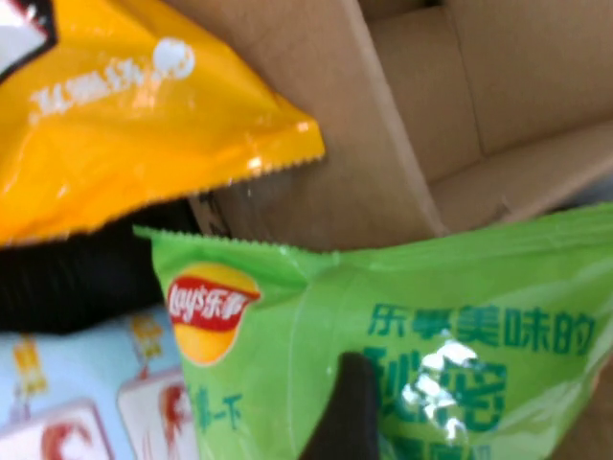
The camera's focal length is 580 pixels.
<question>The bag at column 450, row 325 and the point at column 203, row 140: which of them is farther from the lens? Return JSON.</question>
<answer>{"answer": "point at column 203, row 140"}</answer>
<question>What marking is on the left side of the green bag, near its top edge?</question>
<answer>It has a round yellow Lay's logo with a red band across it and white lettering.</answer>
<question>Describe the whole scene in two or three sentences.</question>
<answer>A green Lay's snack bag fills much of the lower part of the view, with a shiny orange-yellow packet at the upper left. An open cardboard box sits behind them, and a light blue printed surface shows at the lower left. A dark, blurry shape close to the camera covers part of the green bag.</answer>
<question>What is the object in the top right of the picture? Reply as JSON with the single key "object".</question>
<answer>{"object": "open cardboard box"}</answer>
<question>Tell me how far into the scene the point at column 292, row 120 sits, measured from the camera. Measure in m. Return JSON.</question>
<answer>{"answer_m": 0.177}</answer>
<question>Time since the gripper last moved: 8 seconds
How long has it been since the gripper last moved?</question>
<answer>It has been 8 seconds since the gripper last moved.</answer>
